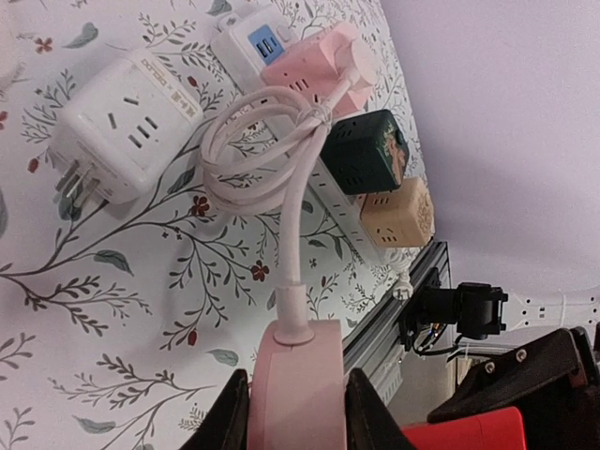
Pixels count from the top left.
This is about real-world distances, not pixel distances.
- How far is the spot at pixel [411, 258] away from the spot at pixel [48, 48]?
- Around 534 millimeters.
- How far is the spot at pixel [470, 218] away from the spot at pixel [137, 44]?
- Around 686 millimeters.
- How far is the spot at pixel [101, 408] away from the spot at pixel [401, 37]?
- Around 771 millimeters.
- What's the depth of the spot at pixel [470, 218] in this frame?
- Around 640 millimeters.
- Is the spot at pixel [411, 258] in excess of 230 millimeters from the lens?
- Yes.
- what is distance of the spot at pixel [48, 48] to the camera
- Around 132 millimeters.
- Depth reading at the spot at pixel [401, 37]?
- Around 600 millimeters.
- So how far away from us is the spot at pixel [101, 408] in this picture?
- Around 145 millimeters.
